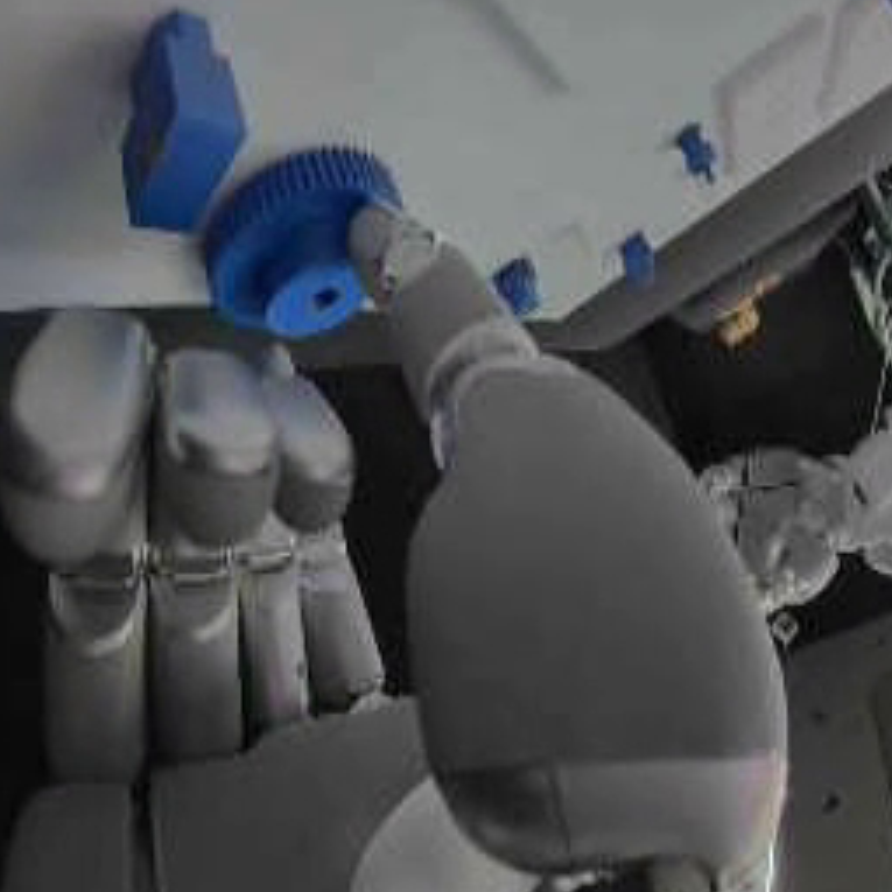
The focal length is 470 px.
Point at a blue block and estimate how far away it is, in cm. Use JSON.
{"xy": [183, 134], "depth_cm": 5.9}
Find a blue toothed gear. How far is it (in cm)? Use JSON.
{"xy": [278, 257], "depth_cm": 12.3}
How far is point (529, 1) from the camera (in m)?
0.09
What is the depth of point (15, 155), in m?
0.07
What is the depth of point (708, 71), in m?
0.13
